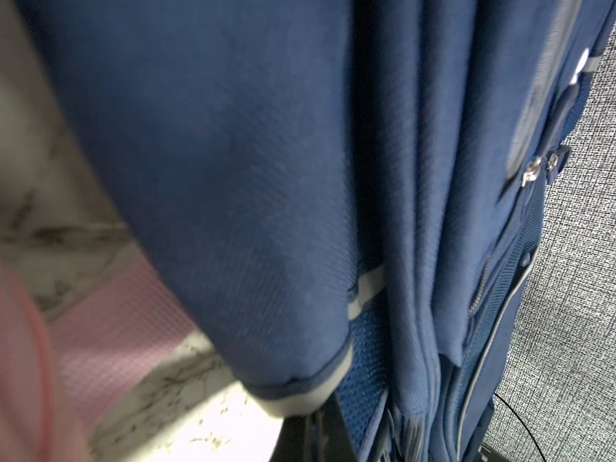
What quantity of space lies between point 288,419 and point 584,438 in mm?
777

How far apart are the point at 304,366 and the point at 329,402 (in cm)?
1.2

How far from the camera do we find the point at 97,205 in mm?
50

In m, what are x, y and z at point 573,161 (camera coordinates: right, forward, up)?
(0.477, 0.472, 0.118)

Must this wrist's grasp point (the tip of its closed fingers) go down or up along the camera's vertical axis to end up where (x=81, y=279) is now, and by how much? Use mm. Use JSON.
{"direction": "up", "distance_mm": 42}

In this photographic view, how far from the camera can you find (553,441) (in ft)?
1.794

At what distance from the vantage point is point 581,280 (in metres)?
0.486

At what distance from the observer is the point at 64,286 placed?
0.161 ft

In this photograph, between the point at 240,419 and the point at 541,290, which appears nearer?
the point at 240,419

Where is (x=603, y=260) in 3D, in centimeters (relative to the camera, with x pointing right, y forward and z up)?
(52.0, 46.4, -4.8)

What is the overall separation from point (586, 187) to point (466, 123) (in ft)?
2.008

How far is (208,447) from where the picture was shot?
0.087 m

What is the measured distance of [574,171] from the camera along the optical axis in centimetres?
47.3

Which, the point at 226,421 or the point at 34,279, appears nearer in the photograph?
the point at 34,279

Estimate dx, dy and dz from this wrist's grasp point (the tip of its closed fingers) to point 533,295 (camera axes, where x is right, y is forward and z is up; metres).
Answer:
(0.464, 0.442, -0.074)

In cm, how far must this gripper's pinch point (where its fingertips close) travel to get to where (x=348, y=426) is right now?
2.8

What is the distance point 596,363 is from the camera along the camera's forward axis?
48.5 cm

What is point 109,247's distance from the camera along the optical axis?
0.053m

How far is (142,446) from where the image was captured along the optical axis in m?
0.069

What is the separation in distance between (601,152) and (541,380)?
0.430 meters

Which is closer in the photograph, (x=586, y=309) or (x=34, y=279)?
(x=34, y=279)

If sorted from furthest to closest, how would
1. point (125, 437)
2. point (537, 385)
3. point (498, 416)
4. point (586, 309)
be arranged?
1. point (498, 416)
2. point (537, 385)
3. point (586, 309)
4. point (125, 437)

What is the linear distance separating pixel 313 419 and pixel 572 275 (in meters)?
0.652

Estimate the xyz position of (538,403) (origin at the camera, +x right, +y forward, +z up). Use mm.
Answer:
(489, 556, -343)

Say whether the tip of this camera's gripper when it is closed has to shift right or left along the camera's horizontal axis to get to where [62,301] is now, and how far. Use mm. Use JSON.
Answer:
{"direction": "left", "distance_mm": 47}

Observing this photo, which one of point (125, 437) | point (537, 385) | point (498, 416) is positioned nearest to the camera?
point (125, 437)
